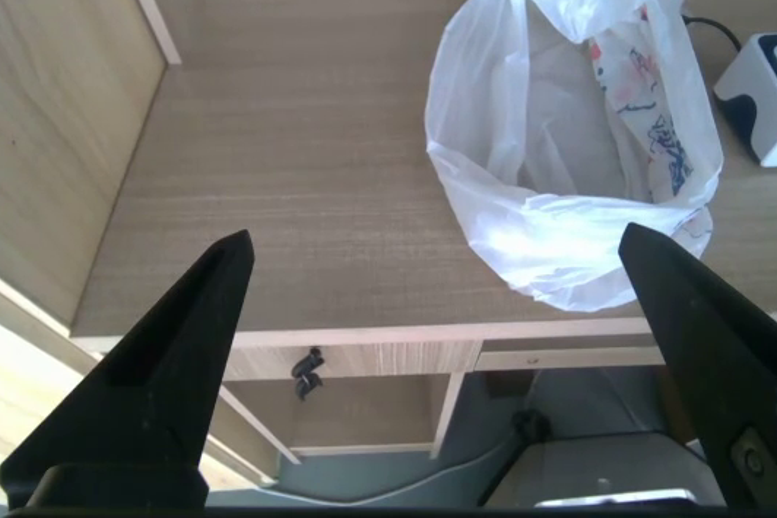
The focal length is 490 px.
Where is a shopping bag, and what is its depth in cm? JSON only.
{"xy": [564, 153], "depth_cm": 42.9}
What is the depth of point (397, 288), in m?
0.367
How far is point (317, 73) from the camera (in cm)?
50.9
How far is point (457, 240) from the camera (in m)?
0.390
